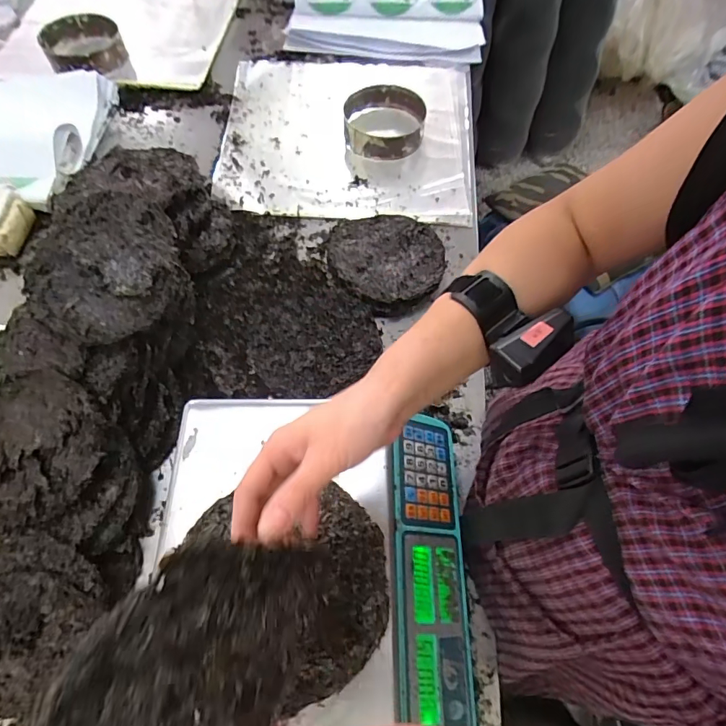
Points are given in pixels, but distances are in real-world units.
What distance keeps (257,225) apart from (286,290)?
15.7 cm

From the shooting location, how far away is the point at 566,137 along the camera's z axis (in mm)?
2068

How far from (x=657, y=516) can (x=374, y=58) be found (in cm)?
120.9

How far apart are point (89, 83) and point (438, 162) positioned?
779 mm

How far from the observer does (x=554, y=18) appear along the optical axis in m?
1.573

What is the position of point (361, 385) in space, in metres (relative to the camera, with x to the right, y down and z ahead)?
(-0.001, 0.016, 0.311)

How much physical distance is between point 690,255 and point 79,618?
2.257 feet

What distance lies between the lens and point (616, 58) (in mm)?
2144

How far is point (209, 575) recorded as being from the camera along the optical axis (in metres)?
0.243

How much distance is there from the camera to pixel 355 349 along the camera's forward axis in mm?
715

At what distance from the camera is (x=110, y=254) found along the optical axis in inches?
23.67

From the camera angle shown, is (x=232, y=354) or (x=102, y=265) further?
(x=232, y=354)

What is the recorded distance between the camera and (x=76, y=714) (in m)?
0.183

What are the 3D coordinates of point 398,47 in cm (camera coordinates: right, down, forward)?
(9.1, -80.4, 115.6)

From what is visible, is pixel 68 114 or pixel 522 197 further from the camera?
pixel 522 197

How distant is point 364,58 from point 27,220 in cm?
84.0

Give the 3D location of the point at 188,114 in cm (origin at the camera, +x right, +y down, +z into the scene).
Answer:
(-38.6, -55.1, 100.4)

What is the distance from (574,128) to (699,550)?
89.69 inches

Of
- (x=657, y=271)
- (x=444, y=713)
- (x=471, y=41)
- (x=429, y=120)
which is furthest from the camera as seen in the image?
(x=471, y=41)

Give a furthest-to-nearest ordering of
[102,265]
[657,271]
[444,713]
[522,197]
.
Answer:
[522,197] > [102,265] > [444,713] > [657,271]

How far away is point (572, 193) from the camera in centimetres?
34.9

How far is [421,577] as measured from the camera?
47.7 centimetres
